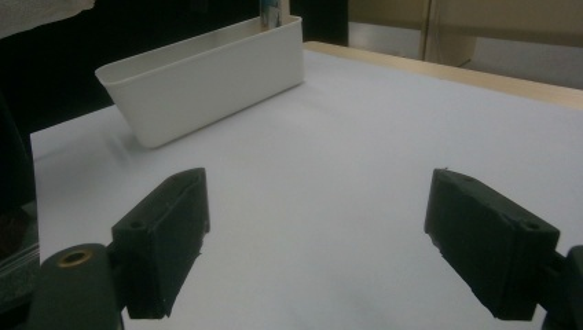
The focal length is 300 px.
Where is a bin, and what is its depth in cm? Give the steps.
Pixel: (208, 76)
Endpoints: (120, 110), (301, 43)
Apparent span = sqrt((301 - 120)**2 + (110 - 43)**2) = 193 px
Physical span ~ 25.6 cm
Distance from the camera = focal length * physical span / apparent span = 300 * 25.6 / 193 = 39.8 cm
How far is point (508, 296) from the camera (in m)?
0.071
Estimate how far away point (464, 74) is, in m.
0.467
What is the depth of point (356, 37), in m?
2.724
